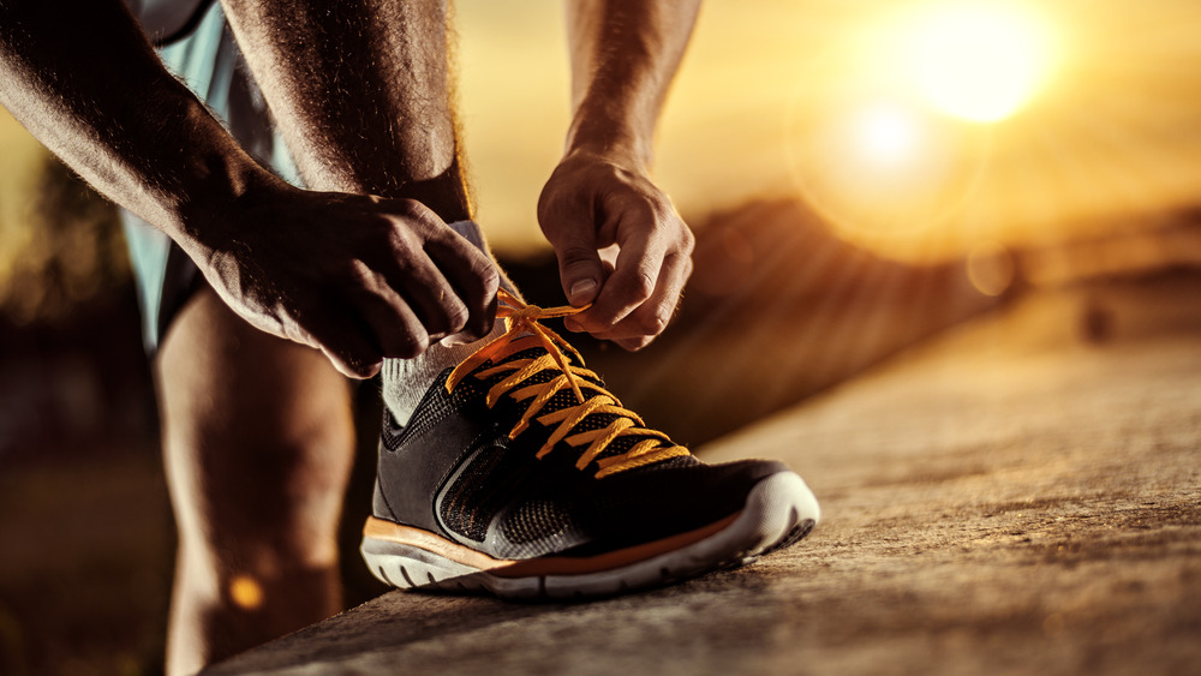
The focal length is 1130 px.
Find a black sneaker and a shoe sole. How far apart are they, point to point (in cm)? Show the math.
Black sneaker: pixel (560, 483), depth: about 70.5 cm
Shoe sole: pixel (602, 573), depth: about 67.7 cm
Difference in the image plane: about 5.7 cm
Depth difference = 70.5 - 67.7 = 2.8 cm
Total distance = sqrt(difference in the image plane^2 + depth difference^2) = sqrt(5.7^2 + 2.8^2) = 6.4 cm
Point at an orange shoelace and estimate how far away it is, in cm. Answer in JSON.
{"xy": [567, 378], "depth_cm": 77.5}
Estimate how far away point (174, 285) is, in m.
1.025
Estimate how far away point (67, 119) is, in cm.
66.0
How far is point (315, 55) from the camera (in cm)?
77.8
